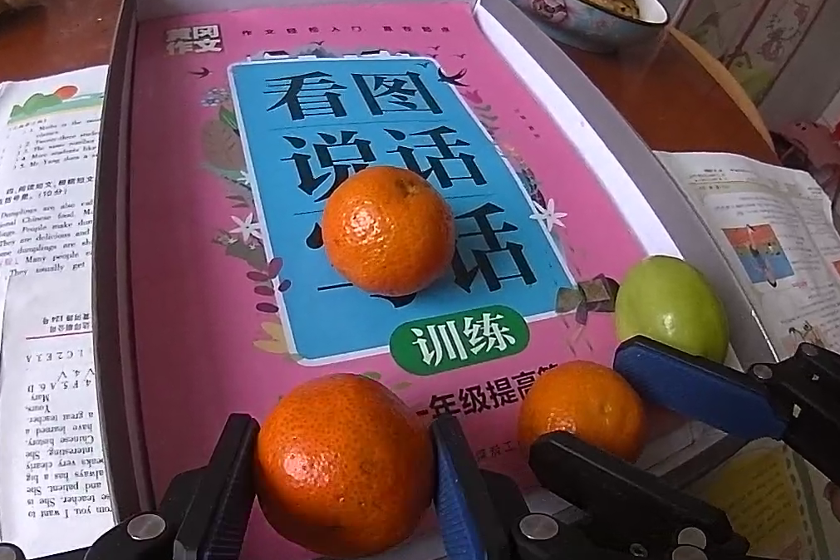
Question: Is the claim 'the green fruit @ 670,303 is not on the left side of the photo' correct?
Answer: Yes.

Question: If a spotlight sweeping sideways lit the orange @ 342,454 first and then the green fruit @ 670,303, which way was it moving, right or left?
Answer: Right.

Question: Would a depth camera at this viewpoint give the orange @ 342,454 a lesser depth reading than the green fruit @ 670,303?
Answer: Yes.

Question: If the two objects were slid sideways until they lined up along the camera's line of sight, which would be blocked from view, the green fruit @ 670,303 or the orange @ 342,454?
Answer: The green fruit.

